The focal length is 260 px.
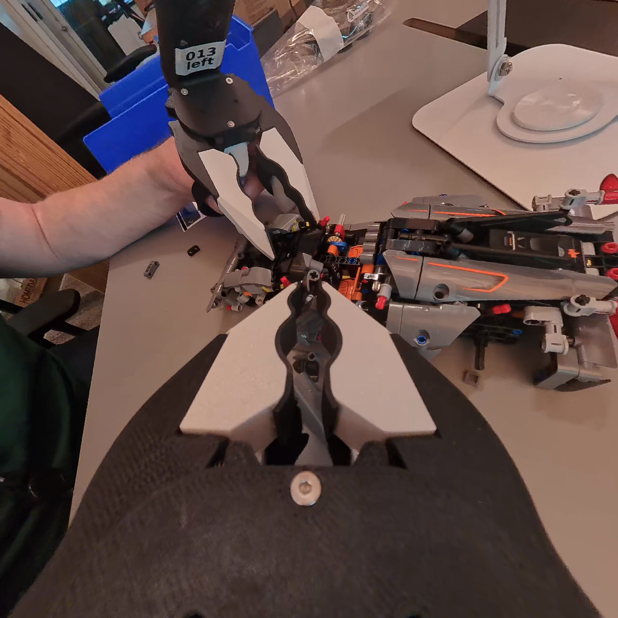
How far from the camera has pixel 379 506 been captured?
4.7cm

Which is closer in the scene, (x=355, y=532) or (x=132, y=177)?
(x=355, y=532)

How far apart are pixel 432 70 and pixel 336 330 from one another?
0.432 metres

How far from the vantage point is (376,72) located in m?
0.389

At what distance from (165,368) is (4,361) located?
0.541 ft

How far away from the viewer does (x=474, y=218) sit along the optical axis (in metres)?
0.141

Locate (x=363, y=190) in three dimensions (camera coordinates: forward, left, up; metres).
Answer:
(0.279, -0.059, 0.128)

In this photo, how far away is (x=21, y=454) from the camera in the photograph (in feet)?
0.787

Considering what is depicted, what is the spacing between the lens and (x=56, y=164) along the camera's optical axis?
553 millimetres

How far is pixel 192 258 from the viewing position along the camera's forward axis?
323 mm

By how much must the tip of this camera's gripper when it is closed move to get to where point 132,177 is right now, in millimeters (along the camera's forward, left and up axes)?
(156, 211, 142)

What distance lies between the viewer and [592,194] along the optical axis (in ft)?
0.461

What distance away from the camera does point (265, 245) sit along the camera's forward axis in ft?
0.709

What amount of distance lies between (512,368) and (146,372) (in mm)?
306

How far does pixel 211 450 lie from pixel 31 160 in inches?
29.57

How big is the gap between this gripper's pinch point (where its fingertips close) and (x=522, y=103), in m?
0.285

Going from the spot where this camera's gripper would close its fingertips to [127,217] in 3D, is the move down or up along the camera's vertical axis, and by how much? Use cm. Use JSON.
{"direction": "up", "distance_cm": 10.6}

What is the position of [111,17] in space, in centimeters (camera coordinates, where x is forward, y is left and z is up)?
(374.1, 285.4, 420.1)

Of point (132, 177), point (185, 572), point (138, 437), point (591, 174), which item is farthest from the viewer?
point (132, 177)

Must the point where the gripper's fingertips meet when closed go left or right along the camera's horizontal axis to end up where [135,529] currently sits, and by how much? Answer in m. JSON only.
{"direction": "left", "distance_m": 0.030}

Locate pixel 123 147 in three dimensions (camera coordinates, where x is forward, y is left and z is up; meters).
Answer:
(0.389, 0.278, 0.242)

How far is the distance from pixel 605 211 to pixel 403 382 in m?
0.227

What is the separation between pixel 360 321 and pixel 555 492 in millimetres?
138

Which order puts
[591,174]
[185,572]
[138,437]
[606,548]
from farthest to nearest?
1. [591,174]
2. [606,548]
3. [138,437]
4. [185,572]

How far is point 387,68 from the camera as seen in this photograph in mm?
384

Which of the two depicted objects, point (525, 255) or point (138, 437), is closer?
point (138, 437)

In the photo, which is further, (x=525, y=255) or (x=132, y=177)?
(x=132, y=177)
